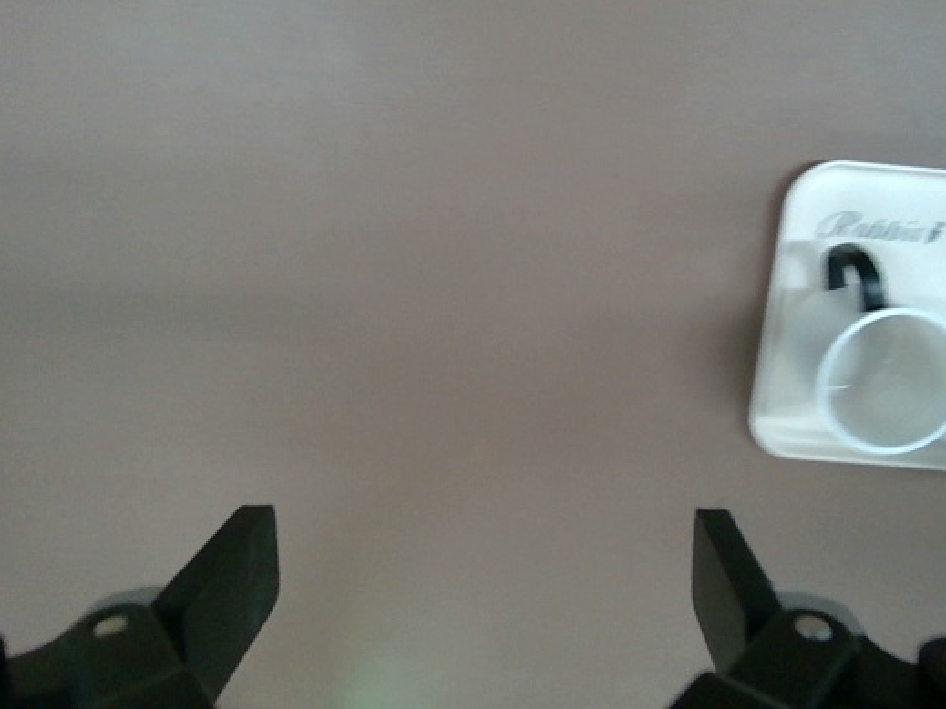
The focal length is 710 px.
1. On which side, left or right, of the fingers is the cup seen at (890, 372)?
Right!
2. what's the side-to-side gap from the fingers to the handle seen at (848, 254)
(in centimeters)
21.5 centimeters to the right to line up with the handle seen at (848, 254).
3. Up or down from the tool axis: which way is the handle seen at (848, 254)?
To aim directly at the handle seen at (848, 254), the end effector must shift, in its own frame, up.
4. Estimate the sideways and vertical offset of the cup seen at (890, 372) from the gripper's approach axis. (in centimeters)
The in-plane displacement from the gripper axis to the cup seen at (890, 372) amounts to 26.7 centimeters to the right and 3.4 centimeters down.
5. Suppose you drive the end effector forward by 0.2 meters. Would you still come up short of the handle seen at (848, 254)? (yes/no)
Yes.
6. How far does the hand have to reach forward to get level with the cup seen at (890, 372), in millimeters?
That'd be 335 millimeters.
